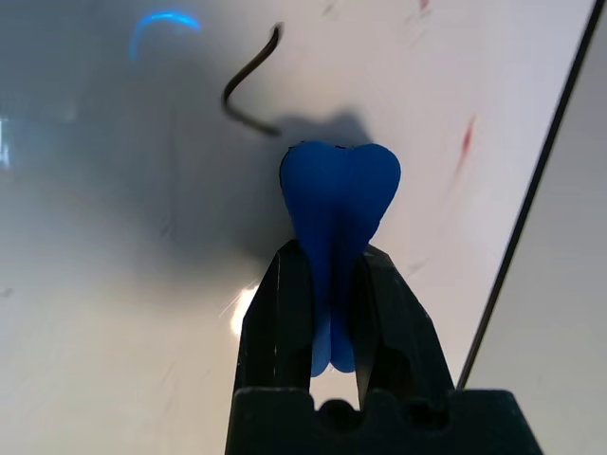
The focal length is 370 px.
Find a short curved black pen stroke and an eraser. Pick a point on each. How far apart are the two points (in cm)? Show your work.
Short curved black pen stroke: at (229, 92), depth ≈ 11.0 cm
Eraser: at (340, 203), depth ≈ 10.9 cm
Difference across the image ≈ 4.6 cm
Depth difference = 11.0 - 10.9 = 0.1 cm
Total distance = √(difference across the image² + depth difference²) = √(4.6² + 0.1²) = 4.6 cm
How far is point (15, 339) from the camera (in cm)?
11.5
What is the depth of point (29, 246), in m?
0.108
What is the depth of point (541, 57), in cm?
13.6
